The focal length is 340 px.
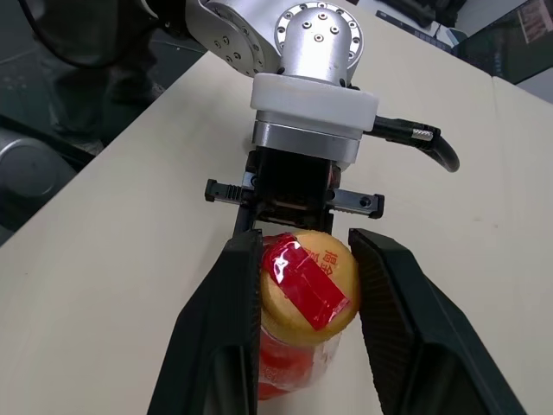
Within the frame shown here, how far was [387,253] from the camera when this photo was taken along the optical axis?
7.8 centimetres

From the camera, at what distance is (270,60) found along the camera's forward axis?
190 millimetres

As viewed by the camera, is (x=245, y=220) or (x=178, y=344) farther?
(x=245, y=220)

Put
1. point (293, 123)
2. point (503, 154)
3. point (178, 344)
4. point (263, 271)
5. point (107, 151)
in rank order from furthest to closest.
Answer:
point (503, 154), point (107, 151), point (293, 123), point (263, 271), point (178, 344)

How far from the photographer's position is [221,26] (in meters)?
0.209

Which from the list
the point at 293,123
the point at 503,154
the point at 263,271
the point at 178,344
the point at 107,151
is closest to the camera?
the point at 178,344

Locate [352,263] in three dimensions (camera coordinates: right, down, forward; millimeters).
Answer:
(21, 14, 88)

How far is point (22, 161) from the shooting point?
0.356m

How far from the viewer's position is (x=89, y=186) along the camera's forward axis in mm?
259

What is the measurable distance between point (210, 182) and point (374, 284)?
118 mm

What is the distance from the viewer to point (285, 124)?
0.138 m

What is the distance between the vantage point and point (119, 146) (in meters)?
0.287

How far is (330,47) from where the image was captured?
15.7 cm

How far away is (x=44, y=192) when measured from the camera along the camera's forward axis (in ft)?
1.180

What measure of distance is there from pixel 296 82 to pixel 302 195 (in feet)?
0.160

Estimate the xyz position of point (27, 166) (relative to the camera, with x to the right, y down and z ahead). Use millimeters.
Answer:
(-258, -43, 356)

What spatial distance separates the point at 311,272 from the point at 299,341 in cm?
2.5

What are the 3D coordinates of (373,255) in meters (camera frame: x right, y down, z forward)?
(0.024, 0.011, 0.081)

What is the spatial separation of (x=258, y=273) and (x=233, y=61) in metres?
0.188

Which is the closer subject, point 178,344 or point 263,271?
point 178,344

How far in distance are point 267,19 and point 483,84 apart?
1.708ft

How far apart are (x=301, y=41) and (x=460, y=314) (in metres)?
0.139

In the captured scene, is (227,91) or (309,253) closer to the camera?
(309,253)
